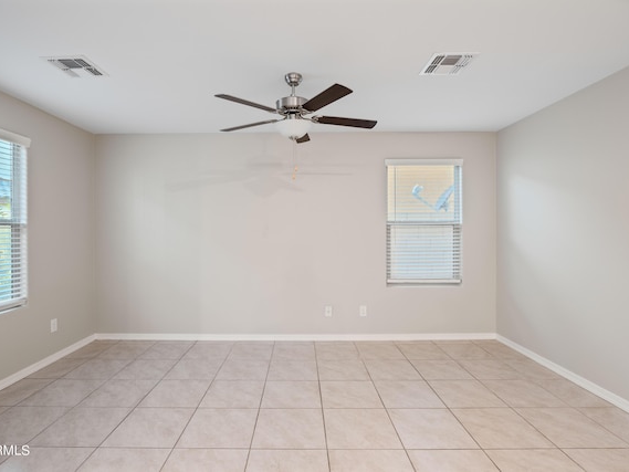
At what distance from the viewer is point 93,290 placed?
4.03 m

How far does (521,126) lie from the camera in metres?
3.75

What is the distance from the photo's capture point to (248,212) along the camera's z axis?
410cm

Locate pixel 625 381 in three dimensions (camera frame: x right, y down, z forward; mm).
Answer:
(2408, 1134, 2591)

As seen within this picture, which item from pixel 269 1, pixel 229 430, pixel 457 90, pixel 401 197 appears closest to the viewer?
pixel 269 1

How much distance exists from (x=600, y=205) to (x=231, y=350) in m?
3.86

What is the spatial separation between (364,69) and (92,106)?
2681 mm

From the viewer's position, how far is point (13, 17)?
6.01 feet

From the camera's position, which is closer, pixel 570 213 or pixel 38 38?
pixel 38 38

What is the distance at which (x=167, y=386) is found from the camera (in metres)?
2.88

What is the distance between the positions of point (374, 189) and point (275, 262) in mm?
1565

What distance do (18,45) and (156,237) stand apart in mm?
2357

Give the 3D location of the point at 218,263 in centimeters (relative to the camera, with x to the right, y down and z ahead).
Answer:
(-124, 35, 408)

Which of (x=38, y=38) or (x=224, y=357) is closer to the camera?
(x=38, y=38)

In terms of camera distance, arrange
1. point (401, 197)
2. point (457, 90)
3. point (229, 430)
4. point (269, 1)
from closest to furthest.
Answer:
point (269, 1)
point (229, 430)
point (457, 90)
point (401, 197)

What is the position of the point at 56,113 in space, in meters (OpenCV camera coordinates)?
(-2.73, -1.30, 3.32)

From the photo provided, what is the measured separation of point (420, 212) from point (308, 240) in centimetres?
148

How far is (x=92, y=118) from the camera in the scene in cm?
349

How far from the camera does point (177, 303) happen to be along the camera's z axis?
407 cm

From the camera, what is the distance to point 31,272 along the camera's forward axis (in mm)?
3098

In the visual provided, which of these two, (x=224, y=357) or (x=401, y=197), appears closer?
(x=224, y=357)

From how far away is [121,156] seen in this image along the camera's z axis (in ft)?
13.3

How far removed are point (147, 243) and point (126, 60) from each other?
2.37m
